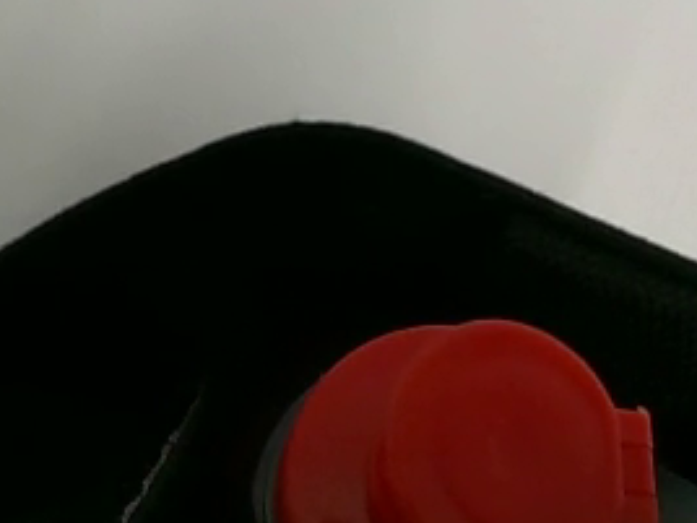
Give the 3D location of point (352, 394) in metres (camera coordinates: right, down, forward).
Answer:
(0.000, 0.011, 0.084)

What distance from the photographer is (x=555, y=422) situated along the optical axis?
0.257ft

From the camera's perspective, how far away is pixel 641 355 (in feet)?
0.481

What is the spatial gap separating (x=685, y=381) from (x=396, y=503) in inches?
3.37

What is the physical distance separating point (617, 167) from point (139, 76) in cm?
20.0

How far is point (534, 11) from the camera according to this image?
1.435 feet

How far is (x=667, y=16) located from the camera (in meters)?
0.446

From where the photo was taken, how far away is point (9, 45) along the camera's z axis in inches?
15.87

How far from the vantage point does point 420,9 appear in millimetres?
430

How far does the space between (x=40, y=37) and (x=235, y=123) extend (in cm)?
8.3

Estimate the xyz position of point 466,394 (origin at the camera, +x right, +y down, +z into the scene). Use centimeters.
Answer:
(0.9, 1.0, 7.8)

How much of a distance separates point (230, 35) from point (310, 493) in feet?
1.165

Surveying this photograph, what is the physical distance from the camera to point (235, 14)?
41.9 centimetres

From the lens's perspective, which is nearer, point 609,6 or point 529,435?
point 529,435

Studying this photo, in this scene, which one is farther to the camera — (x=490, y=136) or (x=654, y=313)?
(x=490, y=136)

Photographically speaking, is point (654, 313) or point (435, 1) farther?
point (435, 1)

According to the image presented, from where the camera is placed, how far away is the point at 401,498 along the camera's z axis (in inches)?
2.91

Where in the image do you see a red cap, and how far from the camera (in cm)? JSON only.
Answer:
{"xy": [453, 482], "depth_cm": 7.5}
